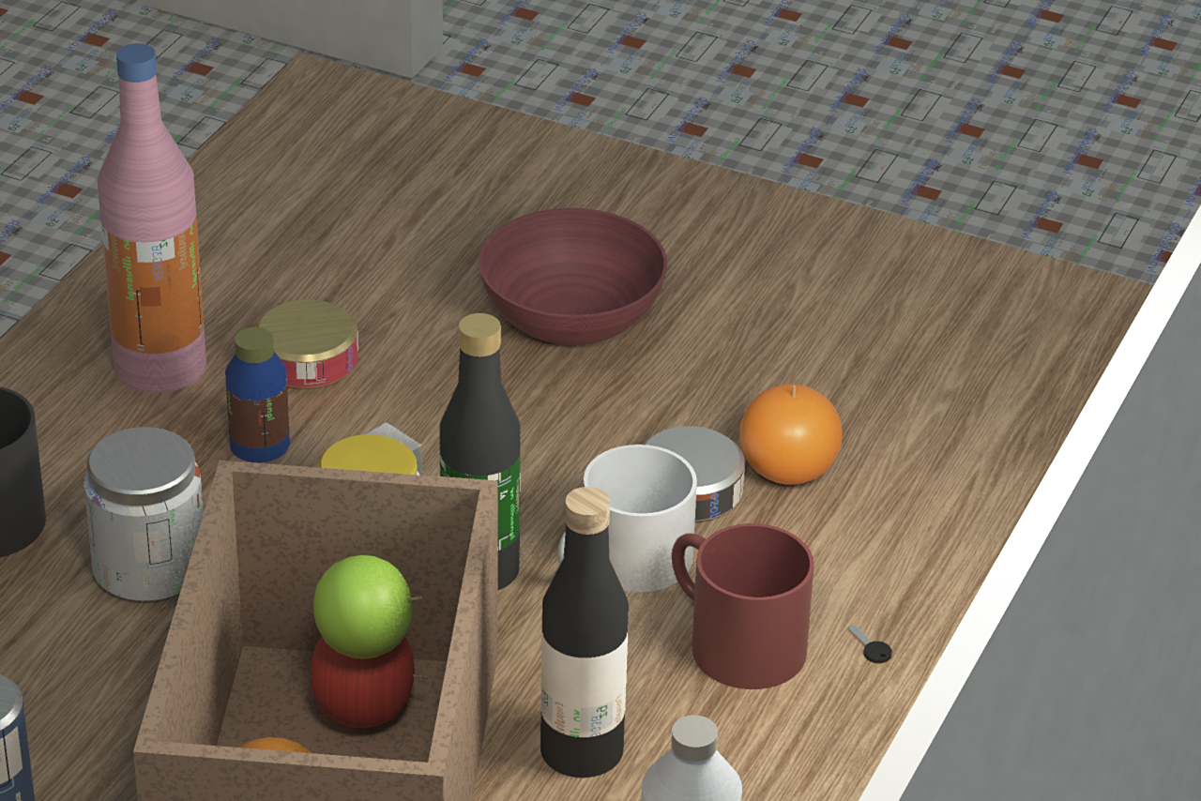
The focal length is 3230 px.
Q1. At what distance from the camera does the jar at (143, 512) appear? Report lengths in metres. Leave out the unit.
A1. 2.38

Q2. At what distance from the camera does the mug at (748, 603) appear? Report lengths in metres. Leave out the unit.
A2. 2.32

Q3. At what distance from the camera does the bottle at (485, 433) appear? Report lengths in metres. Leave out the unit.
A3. 2.36

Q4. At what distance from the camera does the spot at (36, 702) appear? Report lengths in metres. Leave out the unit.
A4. 2.35

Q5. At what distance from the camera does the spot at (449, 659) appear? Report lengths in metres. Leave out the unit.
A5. 2.14

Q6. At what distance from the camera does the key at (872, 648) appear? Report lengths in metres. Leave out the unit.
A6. 2.41

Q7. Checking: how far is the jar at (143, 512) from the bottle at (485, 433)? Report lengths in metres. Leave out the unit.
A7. 0.26

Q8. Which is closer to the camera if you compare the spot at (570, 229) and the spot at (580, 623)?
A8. spot at (580, 623)

